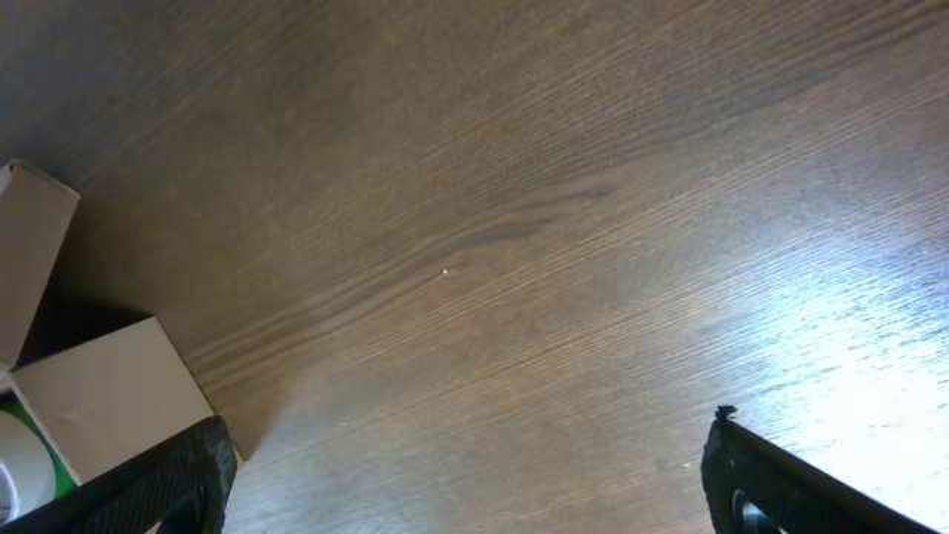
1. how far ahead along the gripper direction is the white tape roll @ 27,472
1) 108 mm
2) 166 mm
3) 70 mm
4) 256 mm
2
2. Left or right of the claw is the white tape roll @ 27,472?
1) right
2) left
2
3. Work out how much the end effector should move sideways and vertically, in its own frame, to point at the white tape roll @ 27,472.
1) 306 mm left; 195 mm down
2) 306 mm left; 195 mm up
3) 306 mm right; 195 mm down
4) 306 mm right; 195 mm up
1
